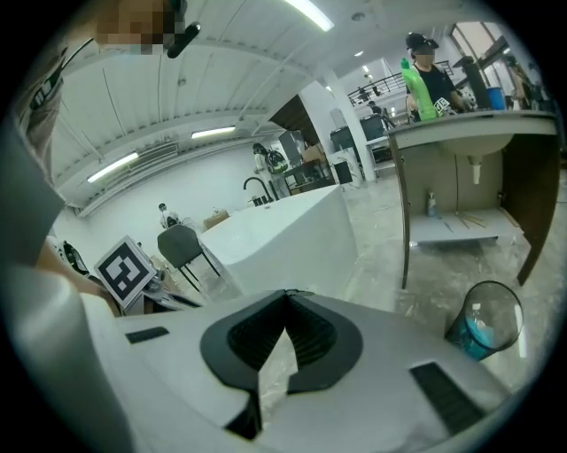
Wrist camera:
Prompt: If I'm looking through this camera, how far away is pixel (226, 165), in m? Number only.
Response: 3.829

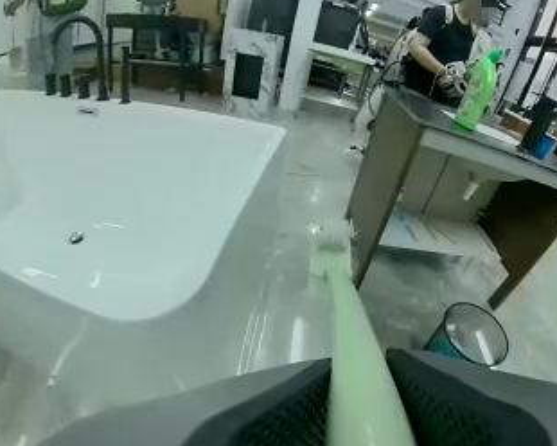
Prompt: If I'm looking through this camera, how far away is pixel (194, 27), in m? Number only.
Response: 2.464

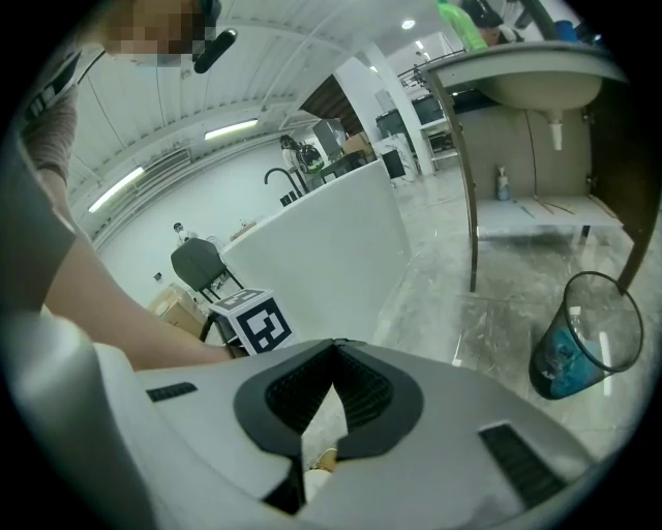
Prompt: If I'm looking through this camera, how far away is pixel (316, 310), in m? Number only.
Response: 0.450

